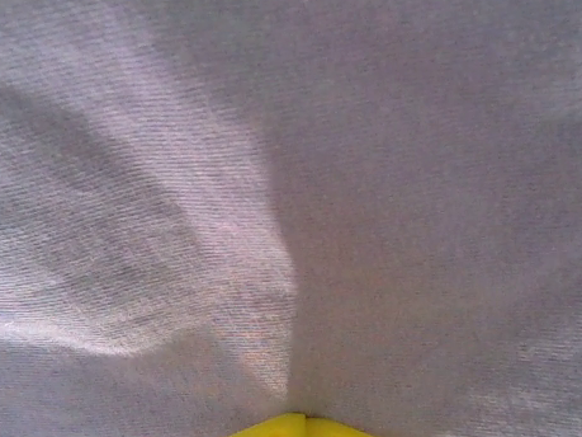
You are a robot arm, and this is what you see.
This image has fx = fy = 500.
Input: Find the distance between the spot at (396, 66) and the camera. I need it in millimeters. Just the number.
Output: 65
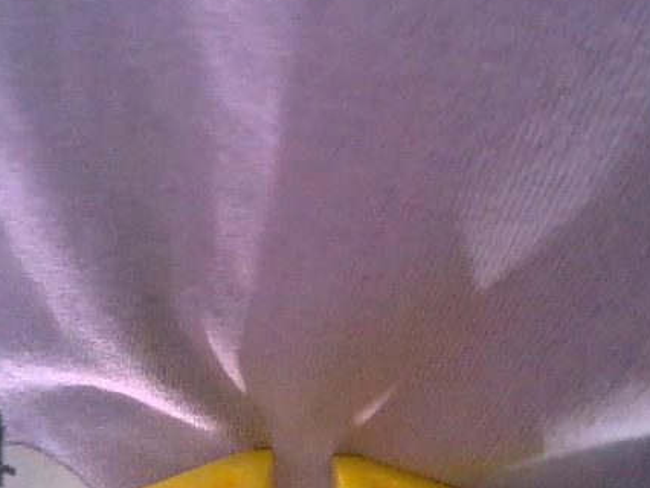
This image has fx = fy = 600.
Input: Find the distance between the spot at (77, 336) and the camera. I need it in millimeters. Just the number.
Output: 109
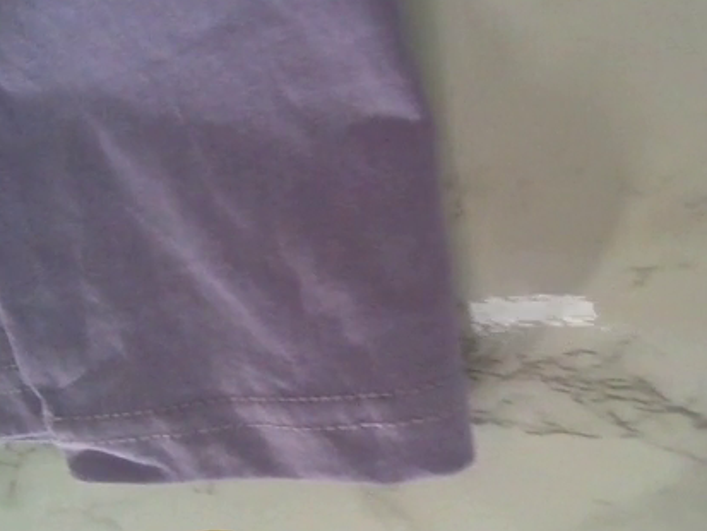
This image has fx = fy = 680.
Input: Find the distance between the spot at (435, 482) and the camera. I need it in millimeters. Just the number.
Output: 155
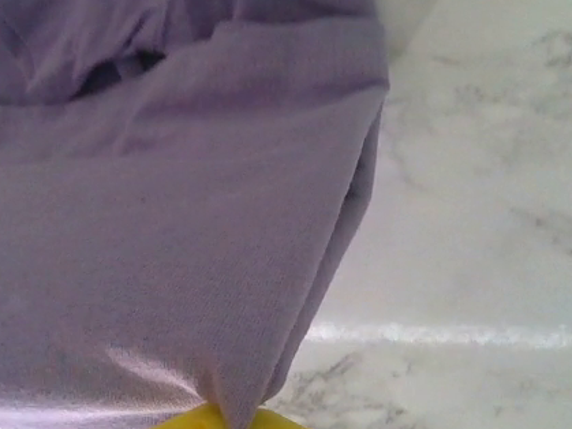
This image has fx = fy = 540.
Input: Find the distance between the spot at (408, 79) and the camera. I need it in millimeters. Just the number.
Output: 205
